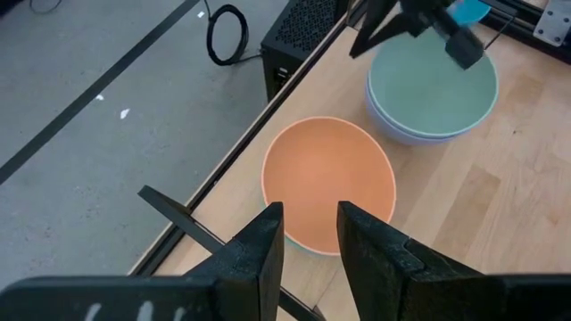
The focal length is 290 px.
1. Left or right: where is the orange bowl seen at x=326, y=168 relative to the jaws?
Right!
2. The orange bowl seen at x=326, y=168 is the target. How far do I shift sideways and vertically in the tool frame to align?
Move the gripper 3.6 centimetres to the right and 7.3 centimetres down.
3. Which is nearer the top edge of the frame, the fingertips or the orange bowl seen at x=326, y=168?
The orange bowl seen at x=326, y=168 is nearer the top of the frame than the fingertips.
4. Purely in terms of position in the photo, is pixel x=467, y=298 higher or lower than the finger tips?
In the photo, pixel x=467, y=298 appears lower than the finger tips.
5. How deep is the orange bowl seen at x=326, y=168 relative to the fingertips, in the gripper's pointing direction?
The orange bowl seen at x=326, y=168 is 23.8 centimetres ahead.
